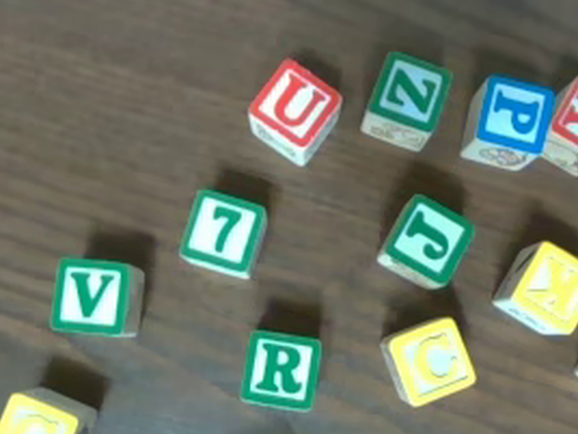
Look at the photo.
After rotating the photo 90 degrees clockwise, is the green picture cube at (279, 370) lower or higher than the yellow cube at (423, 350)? Higher
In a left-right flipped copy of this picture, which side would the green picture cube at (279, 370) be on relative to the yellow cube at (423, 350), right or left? Right
